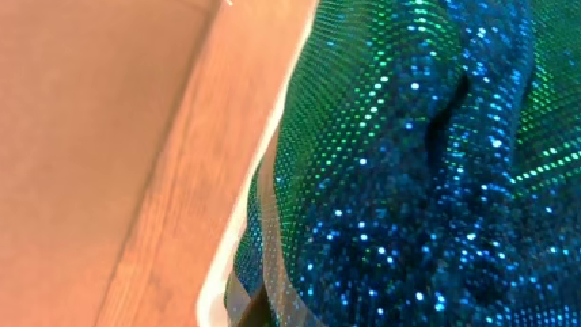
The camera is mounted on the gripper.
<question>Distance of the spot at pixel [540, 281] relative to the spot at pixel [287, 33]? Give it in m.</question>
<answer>0.396 m.</answer>
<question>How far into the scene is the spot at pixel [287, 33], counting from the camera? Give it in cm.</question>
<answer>43.9 cm.</answer>
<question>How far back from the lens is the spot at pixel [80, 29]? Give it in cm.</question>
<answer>35.7 cm.</answer>
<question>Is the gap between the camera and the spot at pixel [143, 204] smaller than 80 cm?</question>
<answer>Yes.</answer>
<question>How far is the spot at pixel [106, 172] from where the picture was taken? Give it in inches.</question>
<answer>17.8 in.</answer>
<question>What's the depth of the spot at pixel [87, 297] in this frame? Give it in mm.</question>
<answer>519 mm.</answer>
